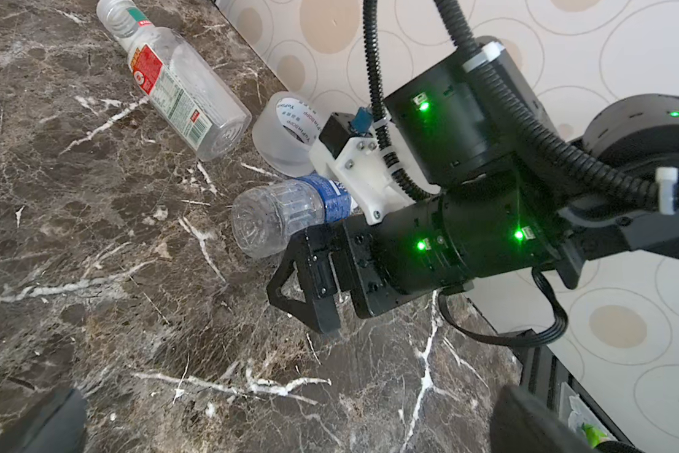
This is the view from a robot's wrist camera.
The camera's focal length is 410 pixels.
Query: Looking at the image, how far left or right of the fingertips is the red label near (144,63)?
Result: left by 14.0 cm
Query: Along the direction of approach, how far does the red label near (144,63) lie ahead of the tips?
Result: 37.0 cm
